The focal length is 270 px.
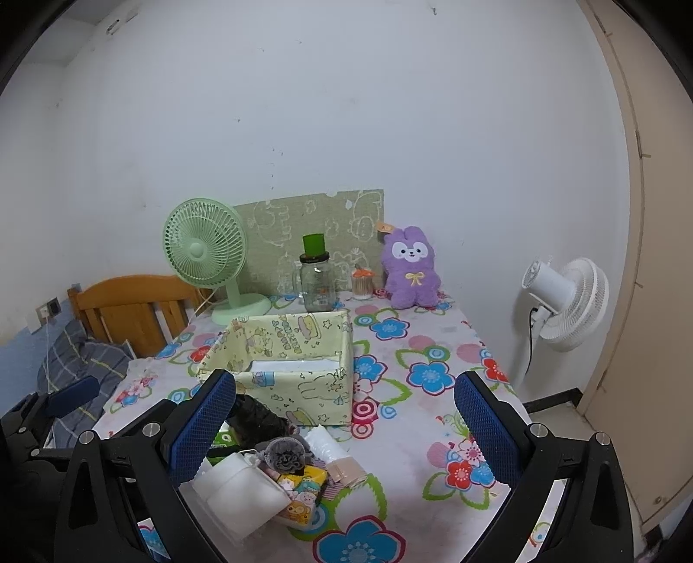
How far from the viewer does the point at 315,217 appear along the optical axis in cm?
71.1

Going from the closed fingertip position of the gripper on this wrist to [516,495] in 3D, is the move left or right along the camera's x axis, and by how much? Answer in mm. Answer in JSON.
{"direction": "right", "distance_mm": 41}

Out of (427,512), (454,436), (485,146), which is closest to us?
(427,512)

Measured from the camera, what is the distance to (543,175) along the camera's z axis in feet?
2.000

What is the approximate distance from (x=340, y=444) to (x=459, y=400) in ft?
0.756

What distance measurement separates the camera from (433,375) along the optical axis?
399mm

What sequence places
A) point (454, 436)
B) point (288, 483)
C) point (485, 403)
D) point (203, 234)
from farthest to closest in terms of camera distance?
point (203, 234) → point (454, 436) → point (288, 483) → point (485, 403)

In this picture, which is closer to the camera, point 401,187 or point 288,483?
point 288,483

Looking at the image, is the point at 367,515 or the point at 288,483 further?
the point at 288,483

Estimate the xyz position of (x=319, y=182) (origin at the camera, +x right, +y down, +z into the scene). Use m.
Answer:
(-0.066, -0.308, 0.673)

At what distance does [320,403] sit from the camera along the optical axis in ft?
0.988

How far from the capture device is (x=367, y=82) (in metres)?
0.552

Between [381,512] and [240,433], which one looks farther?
[240,433]

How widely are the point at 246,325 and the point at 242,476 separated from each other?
26.8cm

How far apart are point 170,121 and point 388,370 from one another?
95.2 centimetres

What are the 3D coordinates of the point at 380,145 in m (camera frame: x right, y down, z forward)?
(0.095, -0.405, 0.625)

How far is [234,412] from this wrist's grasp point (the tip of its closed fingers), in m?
0.180

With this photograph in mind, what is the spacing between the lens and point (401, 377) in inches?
15.91

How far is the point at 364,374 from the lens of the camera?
42.1cm

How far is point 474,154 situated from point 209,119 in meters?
0.786

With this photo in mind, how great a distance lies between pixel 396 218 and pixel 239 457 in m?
0.660

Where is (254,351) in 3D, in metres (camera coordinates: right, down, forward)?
(-0.160, 0.096, 0.447)

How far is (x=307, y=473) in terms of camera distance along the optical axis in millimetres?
234

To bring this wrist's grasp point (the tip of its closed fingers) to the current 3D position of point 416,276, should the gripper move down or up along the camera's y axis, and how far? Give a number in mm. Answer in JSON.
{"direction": "up", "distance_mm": 84}

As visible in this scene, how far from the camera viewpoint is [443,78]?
52.8 cm

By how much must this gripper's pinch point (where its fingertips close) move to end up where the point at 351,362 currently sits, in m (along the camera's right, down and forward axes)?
(0.008, 0.052, 0.224)

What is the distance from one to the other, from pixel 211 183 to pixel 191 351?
1.602 feet
